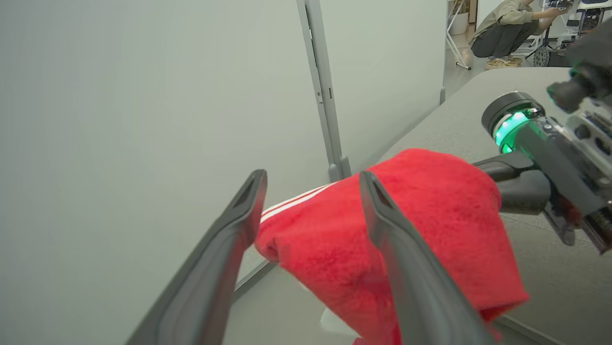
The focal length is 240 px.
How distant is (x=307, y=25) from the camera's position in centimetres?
65.1

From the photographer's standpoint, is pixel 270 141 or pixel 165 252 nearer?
pixel 165 252

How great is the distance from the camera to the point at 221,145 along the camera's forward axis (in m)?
0.56

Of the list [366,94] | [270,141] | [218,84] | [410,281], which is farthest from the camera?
[366,94]

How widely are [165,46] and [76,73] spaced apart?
0.15 meters

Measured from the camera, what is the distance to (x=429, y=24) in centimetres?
108.9

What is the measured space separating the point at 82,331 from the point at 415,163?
0.70 metres

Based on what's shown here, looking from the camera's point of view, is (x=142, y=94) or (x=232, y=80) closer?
(x=142, y=94)

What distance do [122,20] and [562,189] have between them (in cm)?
59.2

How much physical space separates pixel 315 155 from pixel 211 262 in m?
0.73

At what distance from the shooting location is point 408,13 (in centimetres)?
95.2

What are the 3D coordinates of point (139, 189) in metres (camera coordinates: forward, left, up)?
(0.464, 0.339, -0.048)

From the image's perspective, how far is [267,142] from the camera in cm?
64.8

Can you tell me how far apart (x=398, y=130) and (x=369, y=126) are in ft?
0.83

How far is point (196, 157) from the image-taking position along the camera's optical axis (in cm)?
52.7

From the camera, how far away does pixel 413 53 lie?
106.0cm

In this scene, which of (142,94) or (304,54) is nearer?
(142,94)

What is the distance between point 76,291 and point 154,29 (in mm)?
523

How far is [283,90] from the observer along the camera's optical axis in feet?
2.12

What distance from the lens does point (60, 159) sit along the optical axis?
0.37m

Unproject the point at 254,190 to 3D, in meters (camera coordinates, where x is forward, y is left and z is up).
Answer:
(0.093, 0.021, -0.010)

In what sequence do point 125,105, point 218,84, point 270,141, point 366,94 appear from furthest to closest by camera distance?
point 366,94 > point 270,141 > point 218,84 > point 125,105

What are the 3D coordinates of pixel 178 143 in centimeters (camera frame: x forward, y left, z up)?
(49.4, 27.4, 4.7)
